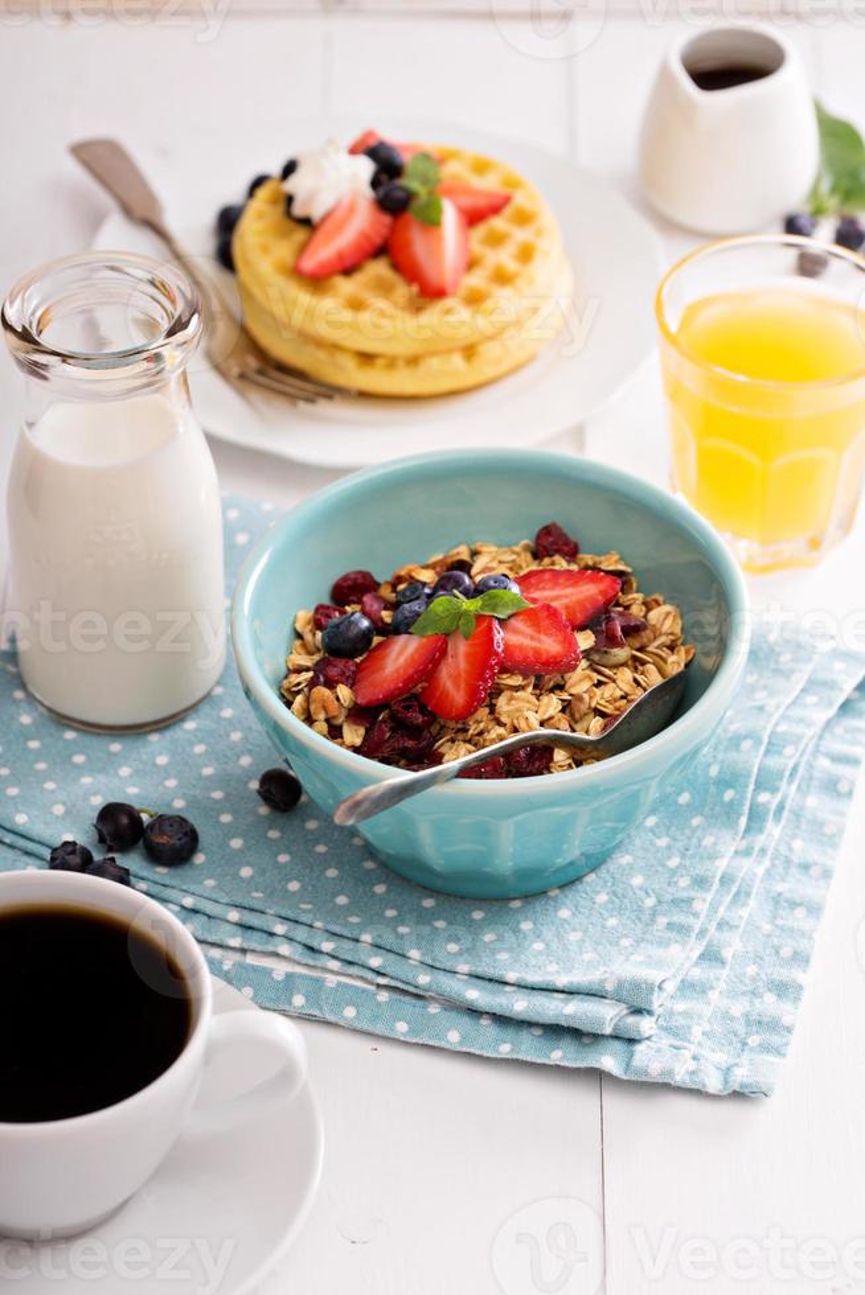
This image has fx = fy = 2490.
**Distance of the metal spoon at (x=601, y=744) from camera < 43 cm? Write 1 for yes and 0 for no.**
0

